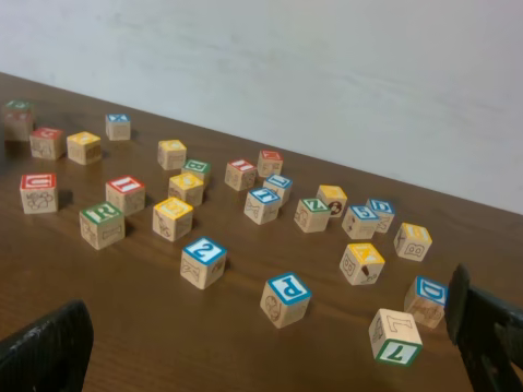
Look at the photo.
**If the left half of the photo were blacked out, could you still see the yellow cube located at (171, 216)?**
no

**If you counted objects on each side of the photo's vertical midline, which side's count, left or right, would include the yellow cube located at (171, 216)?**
left

